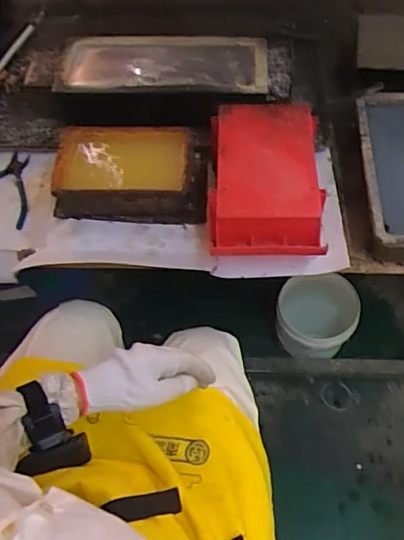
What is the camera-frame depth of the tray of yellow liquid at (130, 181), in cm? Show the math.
Edge pixels: (51, 176), (207, 178)
Physical span across the view ≈ 23.9 cm
Span in the image = √((207 - 51)² + (178 - 176)²) = 156 px
Focal length ≈ 500 px
Distance = focal length × physical span / span in the image = 500 × 23.9 / 156 = 76.6 cm
